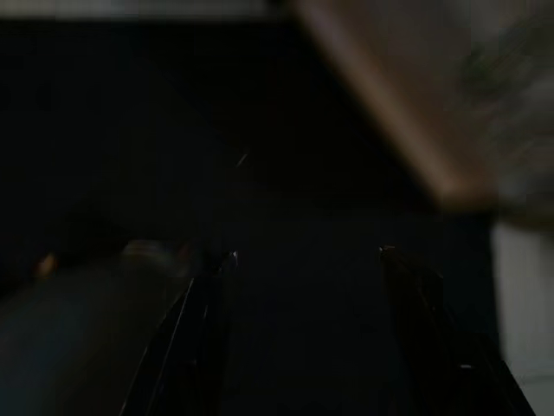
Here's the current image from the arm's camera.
If you measured straight from point (183, 362) to point (192, 290) with a ruler, what would you get?
2 cm

What's the straight distance from point (402, 269) over to point (172, 341)?
6 cm

Can you tell me which is farther away, point (172, 341) or point (202, 278)?
point (202, 278)

How far back from the lens is point (402, 269)?
9 cm

From the camera's point of view, is point (192, 290) more than 20 cm away? Write 1 for yes and 0 for no.
0

